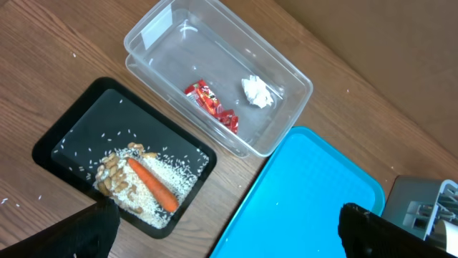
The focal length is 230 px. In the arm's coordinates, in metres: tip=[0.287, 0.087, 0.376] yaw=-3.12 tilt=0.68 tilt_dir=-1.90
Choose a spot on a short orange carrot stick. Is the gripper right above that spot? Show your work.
Short orange carrot stick: pixel (162, 194)
Spot straight below the gripper: (177, 179)
Error right in the picture ≈ -0.025 m
Error up in the picture ≈ -0.027 m
Picture right, in the arm's axes = (cos(yaw), sin(yaw)) = (cos(-3.12), sin(-3.12)) = (-1.000, -0.022)
Picture up, in the arm's axes = (-sin(yaw), cos(yaw)) = (0.022, -1.000)
Move = error right · picture right + error up · picture up = -0.025 · (-1.000, -0.022) + (-0.027) · (0.022, -1.000) = (0.024, 0.028) m
Goal = tip + move = (0.287, 0.087) + (0.024, 0.028) = (0.311, 0.115) m
Distance to move = √(0.024² + 0.028²) = 0.037 m
Lined up (within 0.02 m)? 0.037 ≥ 0.02, so no
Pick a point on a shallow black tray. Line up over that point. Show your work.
Shallow black tray: pixel (97, 115)
Spot straight below the gripper: (177, 179)
Error right in the picture ≈ -0.154 m
Error up in the picture ≈ 0.116 m
Picture right, in the arm's axes = (cos(yaw), sin(yaw)) = (cos(-3.12), sin(-3.12)) = (-1.000, -0.022)
Picture up, in the arm's axes = (-sin(yaw), cos(yaw)) = (0.022, -1.000)
Move = error right · picture right + error up · picture up = -0.154 · (-1.000, -0.022) + 0.116 · (0.022, -1.000) = (0.157, -0.113) m
Goal = tip + move = (0.287, 0.087) + (0.157, -0.113) = (0.444, -0.026) m
Distance to move = √(0.157² + (-0.113)²) = 0.193 m
Lined up before the move (within 0.02 m)? 0.193 ≥ 0.02, so no
